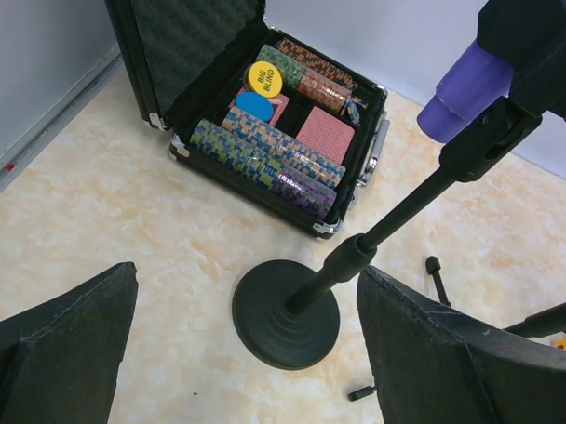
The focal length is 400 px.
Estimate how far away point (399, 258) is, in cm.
48.5
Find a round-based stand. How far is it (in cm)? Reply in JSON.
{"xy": [289, 339], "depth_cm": 37.4}
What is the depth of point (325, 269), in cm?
31.0
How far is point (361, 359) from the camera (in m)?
0.401
